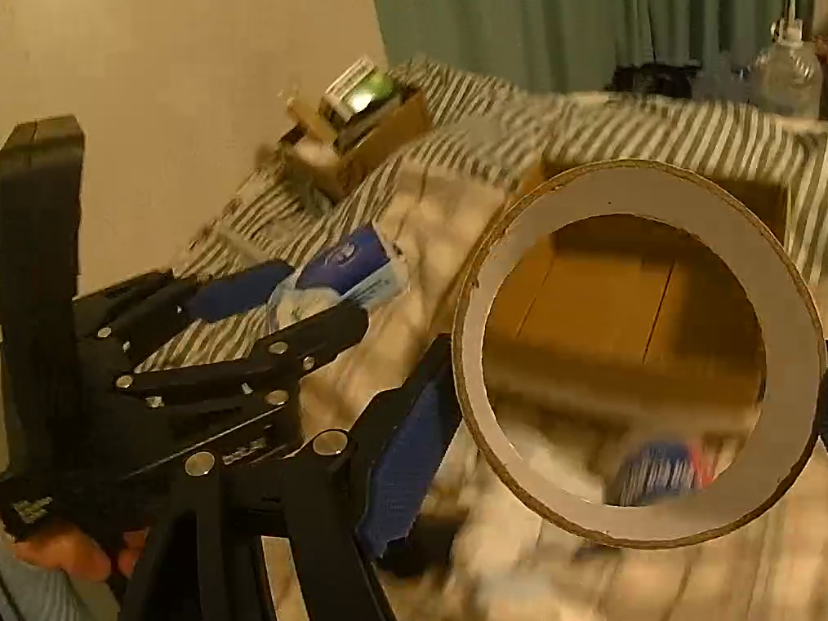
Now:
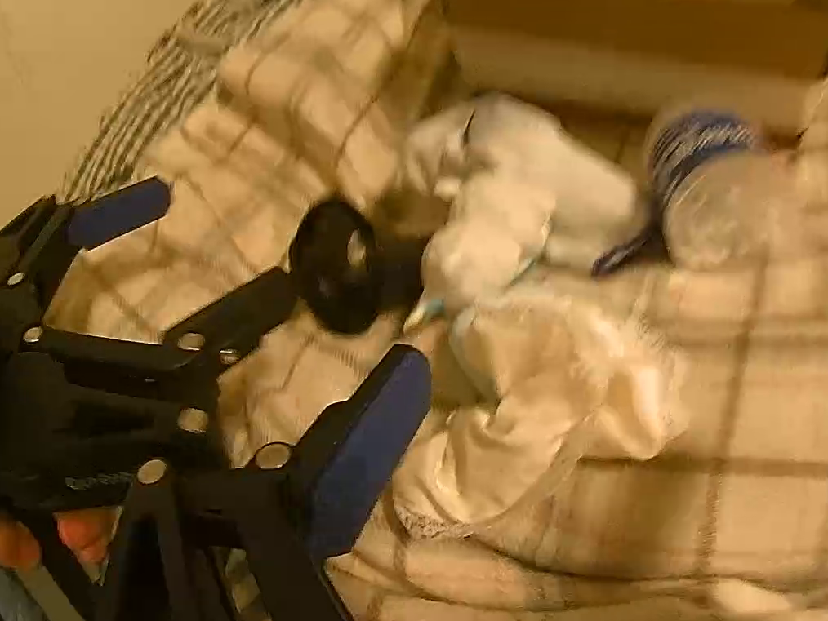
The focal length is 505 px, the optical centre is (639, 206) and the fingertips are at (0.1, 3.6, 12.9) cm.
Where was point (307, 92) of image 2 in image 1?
[350, 380]
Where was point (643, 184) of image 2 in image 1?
[611, 493]
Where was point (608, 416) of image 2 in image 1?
out of view
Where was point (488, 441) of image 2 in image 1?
out of view
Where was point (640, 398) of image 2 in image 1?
out of view
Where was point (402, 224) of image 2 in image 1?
[436, 507]
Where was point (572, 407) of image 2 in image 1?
out of view
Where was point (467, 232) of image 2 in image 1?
[480, 536]
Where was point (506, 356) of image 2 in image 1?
out of view
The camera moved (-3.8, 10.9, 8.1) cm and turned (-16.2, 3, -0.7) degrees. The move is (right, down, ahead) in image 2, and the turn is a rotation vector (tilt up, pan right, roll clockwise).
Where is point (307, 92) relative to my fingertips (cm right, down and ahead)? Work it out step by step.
In image 1: (350, 380)
Lens distortion: too large to triangulate
Estimated depth ≈ 25.7 cm
Right of the camera ≈ -20.5 cm
Down from the camera ≈ -7.0 cm
From the fingertips = (right, down, depth) − fingertips = (-20.5, -7.0, 25.7) − (0.1, 3.6, 12.9) = (-20.6, -10.6, 12.8) cm
Would the fingertips close on that exact spot? no
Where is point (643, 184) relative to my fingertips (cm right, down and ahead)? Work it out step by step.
In image 1: (611, 493)
Lens distortion: too large to triangulate
Estimated depth ≈ 24.7 cm
Right of the camera = (x − centre x) × depth / focal length = (643 − 639) × 24.7 / 505 = 0.2 cm
Down from the camera = (y − centre y) × depth / focal length = (184 − 206) × 24.7 / 505 = -1.1 cm
From the fingertips = (right, down, depth) − fingertips = (0.2, -1.1, 24.7) − (0.1, 3.6, 12.9) = (0.1, -4.7, 11.8) cm
Would the fingertips close on that exact spot? no
